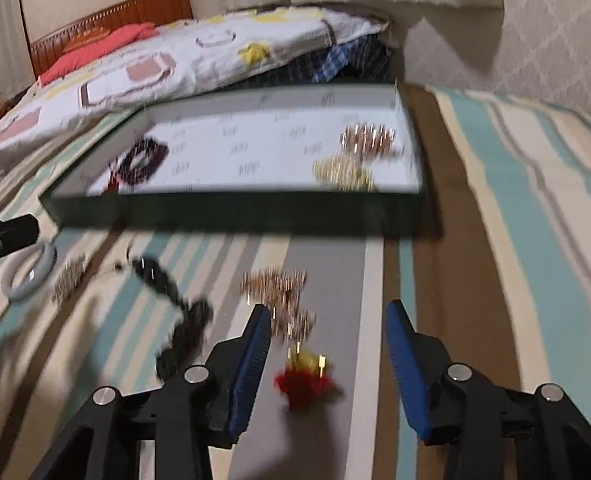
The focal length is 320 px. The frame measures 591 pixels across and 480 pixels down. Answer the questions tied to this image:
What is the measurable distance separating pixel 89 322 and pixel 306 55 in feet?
2.74

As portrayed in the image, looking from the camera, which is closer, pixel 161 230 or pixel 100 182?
pixel 161 230

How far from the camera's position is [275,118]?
342 millimetres

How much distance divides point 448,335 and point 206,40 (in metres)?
0.94

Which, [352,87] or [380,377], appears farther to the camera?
[352,87]

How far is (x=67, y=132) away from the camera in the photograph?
53.9 centimetres

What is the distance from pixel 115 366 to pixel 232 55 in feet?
2.55

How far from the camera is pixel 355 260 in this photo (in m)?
0.18

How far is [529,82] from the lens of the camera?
573mm

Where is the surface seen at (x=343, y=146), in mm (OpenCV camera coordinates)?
(41, -81, 269)

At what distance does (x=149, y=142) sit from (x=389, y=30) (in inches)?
34.32

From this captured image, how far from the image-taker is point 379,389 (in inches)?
4.88

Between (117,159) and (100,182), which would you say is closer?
(100,182)

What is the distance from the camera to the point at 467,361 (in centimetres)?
12.3

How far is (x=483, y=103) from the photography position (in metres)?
0.31

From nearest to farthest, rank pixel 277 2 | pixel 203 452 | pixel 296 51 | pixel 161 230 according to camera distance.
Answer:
pixel 203 452
pixel 161 230
pixel 296 51
pixel 277 2

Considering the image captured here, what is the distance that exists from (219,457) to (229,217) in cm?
13.9

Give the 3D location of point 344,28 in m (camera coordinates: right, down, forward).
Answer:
(0.129, -0.614, 0.785)

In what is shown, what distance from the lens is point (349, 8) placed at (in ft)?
2.92

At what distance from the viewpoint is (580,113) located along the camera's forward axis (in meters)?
0.32

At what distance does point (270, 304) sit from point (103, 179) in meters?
0.26

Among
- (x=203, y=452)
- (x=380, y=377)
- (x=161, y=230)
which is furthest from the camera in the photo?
(x=161, y=230)

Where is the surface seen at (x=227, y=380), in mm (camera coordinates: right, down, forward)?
(-18, 35, 75)
